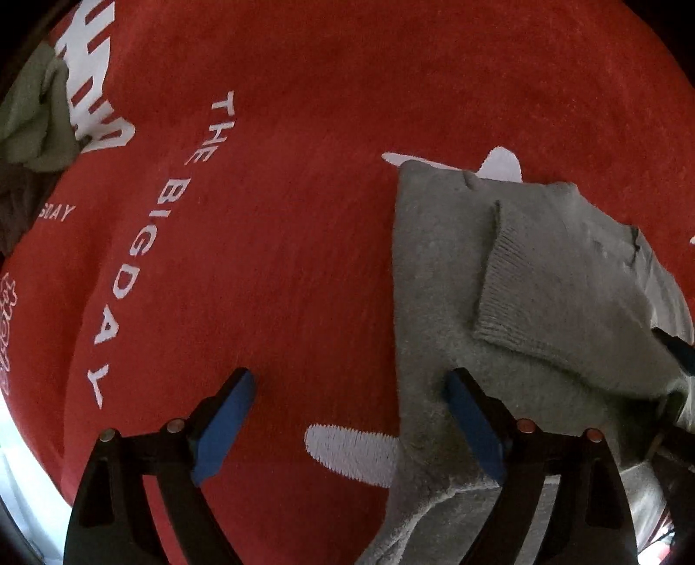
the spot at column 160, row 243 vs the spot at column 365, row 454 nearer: The spot at column 365, row 454
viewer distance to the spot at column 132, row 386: 5 inches
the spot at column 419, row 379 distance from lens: 5 inches
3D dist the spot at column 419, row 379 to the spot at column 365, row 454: 2 inches
